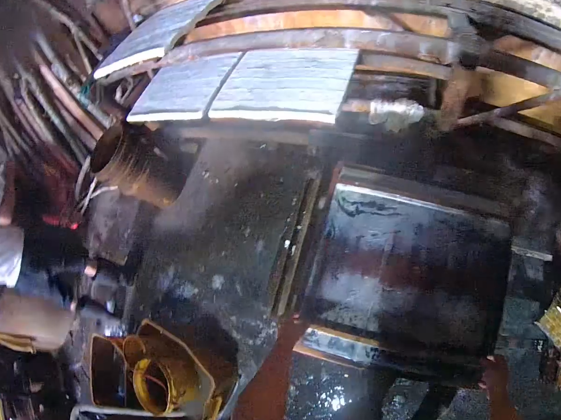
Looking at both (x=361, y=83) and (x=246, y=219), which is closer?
(x=361, y=83)

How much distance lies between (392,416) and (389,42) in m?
1.457

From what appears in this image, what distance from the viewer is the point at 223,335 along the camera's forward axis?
139.7 centimetres

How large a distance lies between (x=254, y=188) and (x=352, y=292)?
1024mm

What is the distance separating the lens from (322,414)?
1.132 meters

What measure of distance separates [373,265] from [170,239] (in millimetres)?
1346

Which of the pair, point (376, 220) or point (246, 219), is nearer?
point (376, 220)

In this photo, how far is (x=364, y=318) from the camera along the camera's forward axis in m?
0.661

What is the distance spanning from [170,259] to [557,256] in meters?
2.091

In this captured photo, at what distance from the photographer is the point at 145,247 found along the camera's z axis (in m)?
1.734

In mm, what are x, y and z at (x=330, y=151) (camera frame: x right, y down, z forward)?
(216, -265, 1269)

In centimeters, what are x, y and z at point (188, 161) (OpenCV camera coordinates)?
(-59.8, -30.9, 176.4)

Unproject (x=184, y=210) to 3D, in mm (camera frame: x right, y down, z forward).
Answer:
(-594, -5, 1708)

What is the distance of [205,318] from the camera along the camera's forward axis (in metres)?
1.471

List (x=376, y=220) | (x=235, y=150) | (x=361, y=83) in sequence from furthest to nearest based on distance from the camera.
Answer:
(x=235, y=150)
(x=361, y=83)
(x=376, y=220)

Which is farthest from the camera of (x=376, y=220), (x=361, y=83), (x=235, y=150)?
(x=235, y=150)

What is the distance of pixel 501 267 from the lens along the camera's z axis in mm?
583

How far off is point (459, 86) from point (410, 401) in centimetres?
125.8

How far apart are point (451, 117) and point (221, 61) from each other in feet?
3.444

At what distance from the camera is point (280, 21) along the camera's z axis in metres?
1.184

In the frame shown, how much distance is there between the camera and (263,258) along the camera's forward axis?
4.806ft

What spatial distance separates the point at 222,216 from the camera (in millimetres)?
1616
